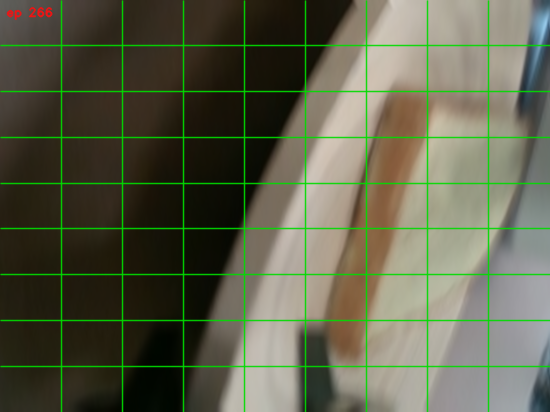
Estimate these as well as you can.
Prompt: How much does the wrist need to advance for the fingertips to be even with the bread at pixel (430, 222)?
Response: Approx. 10.0 centimetres.

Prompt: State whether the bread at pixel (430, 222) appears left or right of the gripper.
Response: Right.

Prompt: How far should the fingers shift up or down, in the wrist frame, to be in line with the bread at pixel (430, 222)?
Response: 2.2 centimetres up.

